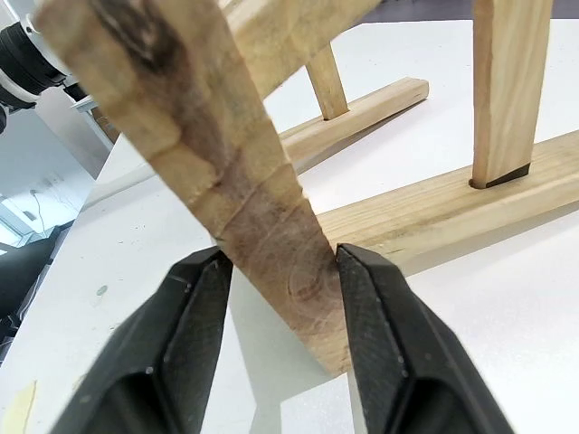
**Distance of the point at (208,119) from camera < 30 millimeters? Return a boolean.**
False

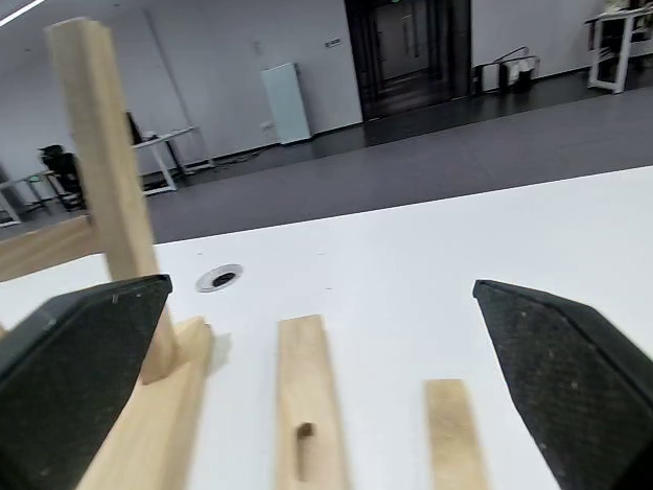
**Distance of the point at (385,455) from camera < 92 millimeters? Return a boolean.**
False

